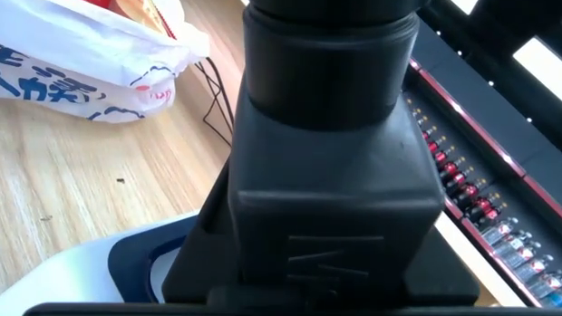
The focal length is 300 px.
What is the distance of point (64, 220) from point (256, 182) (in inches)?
6.43

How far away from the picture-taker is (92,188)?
0.19m

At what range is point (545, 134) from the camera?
5.388 ft

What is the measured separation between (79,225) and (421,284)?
7.02 inches

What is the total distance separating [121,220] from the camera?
7.66 inches

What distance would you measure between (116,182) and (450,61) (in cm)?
200.7

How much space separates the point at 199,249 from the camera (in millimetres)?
73

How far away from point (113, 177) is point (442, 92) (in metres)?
1.79

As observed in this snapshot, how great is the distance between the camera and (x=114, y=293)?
0.306 feet

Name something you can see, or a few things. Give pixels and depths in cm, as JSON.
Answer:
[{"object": "scanner", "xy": [128, 265], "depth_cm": 10.2}, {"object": "black bottle", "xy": [456, 186], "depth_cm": 158.5}]

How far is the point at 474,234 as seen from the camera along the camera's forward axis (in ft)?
4.93

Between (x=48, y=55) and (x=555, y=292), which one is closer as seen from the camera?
(x=48, y=55)

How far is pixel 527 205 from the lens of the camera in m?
1.49

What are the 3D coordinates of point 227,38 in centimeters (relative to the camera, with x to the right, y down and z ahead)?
(-9.9, -22.5, 55.3)

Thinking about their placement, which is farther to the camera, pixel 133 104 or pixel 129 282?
pixel 133 104

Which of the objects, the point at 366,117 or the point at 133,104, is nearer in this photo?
the point at 366,117

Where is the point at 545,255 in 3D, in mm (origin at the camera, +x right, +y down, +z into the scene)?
(1274, 472, 1420)

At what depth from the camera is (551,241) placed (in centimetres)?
143.0
